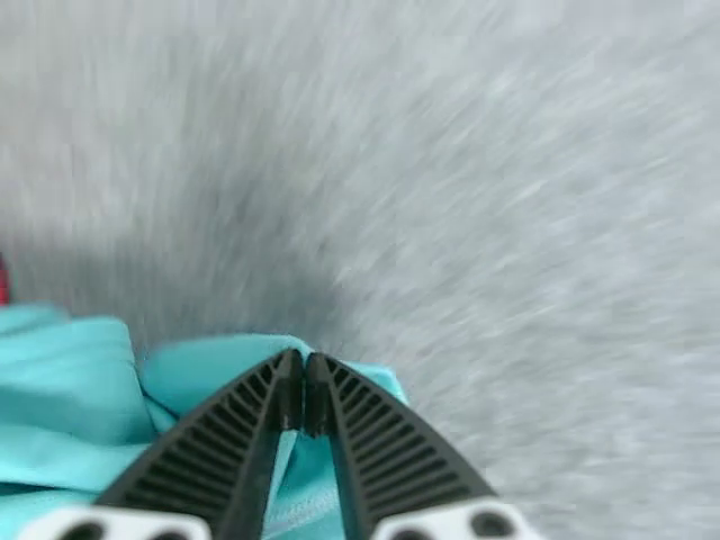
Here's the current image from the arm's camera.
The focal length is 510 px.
Figure out whether the spot at pixel x=380, y=109 or the spot at pixel x=218, y=403 is nearer the camera.
Answer: the spot at pixel x=218, y=403
Figure out whether the spot at pixel x=582, y=89 or the spot at pixel x=142, y=304 is nearer the camera.
Answer: the spot at pixel x=582, y=89
Figure out whether the spot at pixel x=603, y=487 or the spot at pixel x=250, y=381 is nearer the camera.
Answer: the spot at pixel x=250, y=381
Tell me how far into the scene the spot at pixel x=597, y=416 sits, measured from the camera. Roughly is fine.
Answer: 8 inches
For the log: distance between the spot at pixel x=597, y=416 and the spot at pixel x=142, y=304? Roughly is fine.
Answer: 9 inches
